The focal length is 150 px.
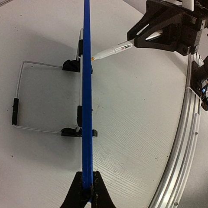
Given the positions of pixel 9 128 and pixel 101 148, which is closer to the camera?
pixel 9 128

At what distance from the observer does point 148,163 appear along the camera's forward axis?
0.345m

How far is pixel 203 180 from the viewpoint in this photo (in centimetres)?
40.6

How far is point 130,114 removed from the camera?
0.374 meters

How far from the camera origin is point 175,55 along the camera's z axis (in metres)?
0.591

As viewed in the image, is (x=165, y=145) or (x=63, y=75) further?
(x=165, y=145)

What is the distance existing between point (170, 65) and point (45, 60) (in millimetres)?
462

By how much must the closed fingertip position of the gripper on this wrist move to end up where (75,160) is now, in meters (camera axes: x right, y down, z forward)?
(-0.047, 0.064, 0.186)

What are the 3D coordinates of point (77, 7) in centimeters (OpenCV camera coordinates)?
(-8.9, -35.6, 45.9)

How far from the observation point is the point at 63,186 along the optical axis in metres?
0.251

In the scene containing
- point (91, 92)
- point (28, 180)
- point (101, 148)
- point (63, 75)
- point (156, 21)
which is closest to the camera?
point (91, 92)

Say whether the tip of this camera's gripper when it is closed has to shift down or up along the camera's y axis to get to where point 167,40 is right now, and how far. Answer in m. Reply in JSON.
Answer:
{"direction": "up", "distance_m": 0.145}

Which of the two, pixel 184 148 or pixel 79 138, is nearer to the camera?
pixel 79 138

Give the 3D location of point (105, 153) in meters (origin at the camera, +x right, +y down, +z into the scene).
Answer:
(0.004, 0.107, 0.311)

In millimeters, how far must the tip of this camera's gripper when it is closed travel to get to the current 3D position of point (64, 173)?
200

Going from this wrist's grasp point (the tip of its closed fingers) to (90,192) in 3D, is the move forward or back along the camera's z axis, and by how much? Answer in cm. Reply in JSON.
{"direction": "back", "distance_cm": 2.4}

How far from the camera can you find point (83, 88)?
9.4cm

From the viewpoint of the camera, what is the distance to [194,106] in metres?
0.497

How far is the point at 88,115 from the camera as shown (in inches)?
3.47

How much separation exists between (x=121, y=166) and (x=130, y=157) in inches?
1.19

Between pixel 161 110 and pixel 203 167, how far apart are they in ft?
0.940

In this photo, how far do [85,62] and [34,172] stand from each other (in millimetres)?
242

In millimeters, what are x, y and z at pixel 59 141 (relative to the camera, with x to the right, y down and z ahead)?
(-88, 76, 281)

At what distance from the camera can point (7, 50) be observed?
298 millimetres

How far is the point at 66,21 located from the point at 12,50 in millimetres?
199

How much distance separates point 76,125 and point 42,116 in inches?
2.95

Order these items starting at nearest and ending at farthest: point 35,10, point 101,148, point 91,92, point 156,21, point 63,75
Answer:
point 91,92 → point 156,21 → point 101,148 → point 63,75 → point 35,10
